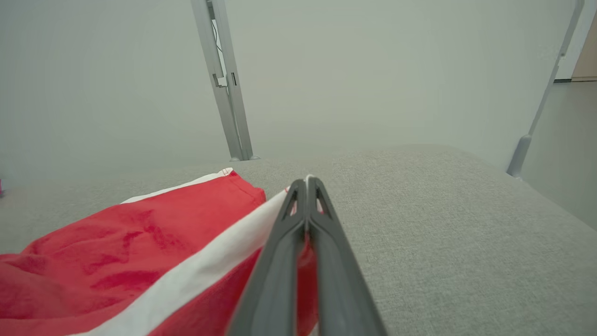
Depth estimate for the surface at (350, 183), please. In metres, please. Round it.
Close to 0.35 m.
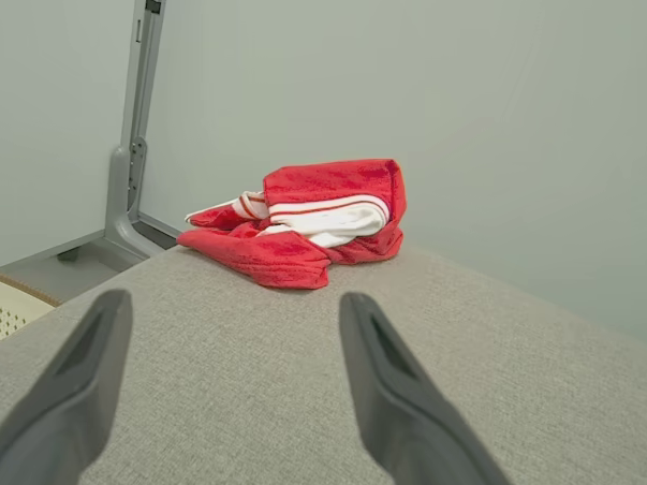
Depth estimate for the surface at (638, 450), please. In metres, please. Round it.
Close to 0.35 m.
